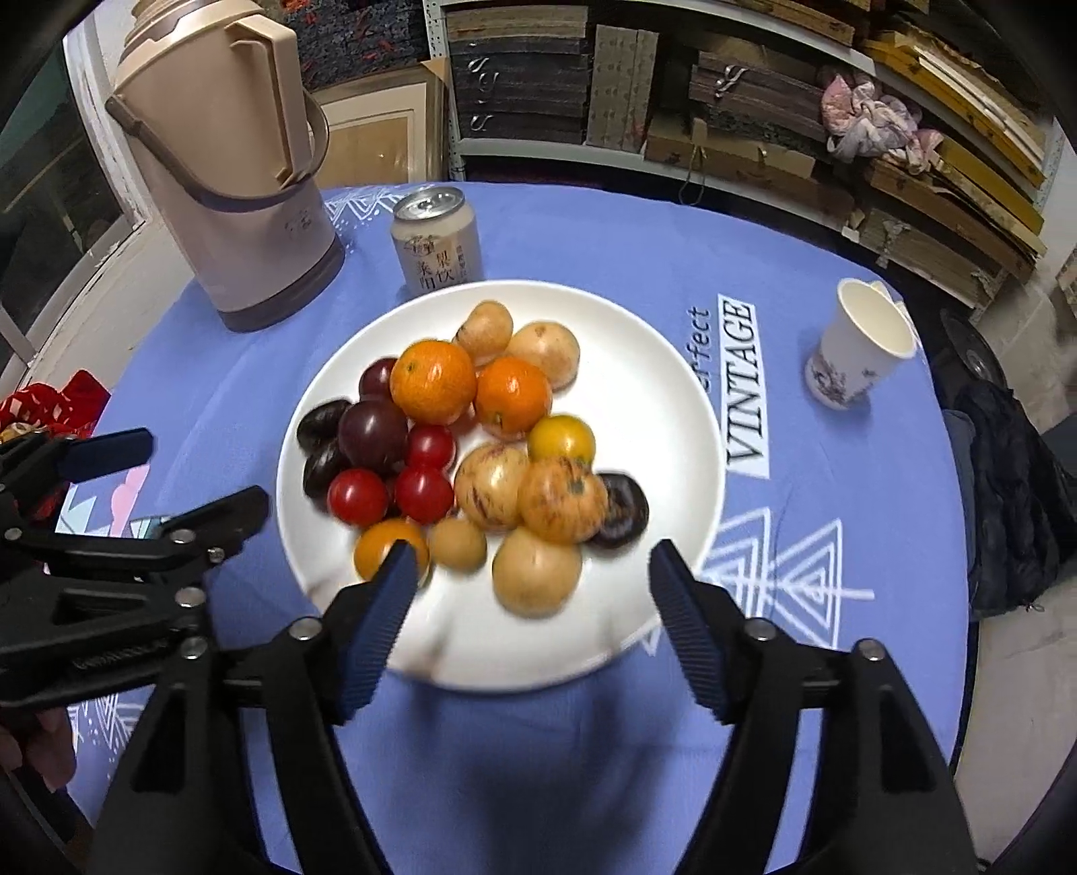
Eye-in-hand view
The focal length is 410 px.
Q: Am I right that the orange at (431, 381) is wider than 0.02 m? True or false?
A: true
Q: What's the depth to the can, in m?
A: 0.257
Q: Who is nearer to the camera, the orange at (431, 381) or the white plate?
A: orange
